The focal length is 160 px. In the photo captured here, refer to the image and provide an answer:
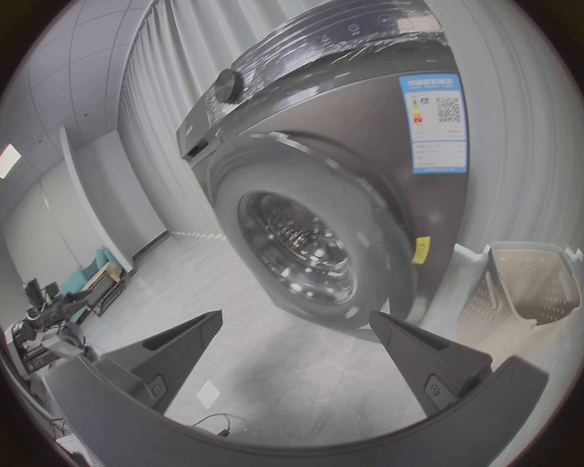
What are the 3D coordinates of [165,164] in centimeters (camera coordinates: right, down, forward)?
(-152.5, -82.5, 150.7)

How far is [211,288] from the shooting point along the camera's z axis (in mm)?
1066

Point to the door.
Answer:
(304,243)

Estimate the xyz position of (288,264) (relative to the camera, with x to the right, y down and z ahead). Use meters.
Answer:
(-0.011, 0.096, 0.489)

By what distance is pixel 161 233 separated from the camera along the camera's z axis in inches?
124.24

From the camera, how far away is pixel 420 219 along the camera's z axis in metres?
0.180

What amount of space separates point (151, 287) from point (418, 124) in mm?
2273

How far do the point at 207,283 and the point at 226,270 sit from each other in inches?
7.27

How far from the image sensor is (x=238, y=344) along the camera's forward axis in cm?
64.2

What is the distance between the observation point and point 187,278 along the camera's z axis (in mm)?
1297

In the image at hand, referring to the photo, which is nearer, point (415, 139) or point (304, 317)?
point (415, 139)

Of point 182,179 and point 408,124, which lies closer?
point 408,124

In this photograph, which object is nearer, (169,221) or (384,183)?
(384,183)

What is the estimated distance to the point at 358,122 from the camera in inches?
6.06

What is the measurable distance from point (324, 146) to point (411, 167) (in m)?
0.115

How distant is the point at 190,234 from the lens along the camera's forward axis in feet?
7.964

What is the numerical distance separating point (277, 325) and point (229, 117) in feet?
2.577

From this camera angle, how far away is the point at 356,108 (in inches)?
5.67

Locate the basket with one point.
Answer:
(530, 286)
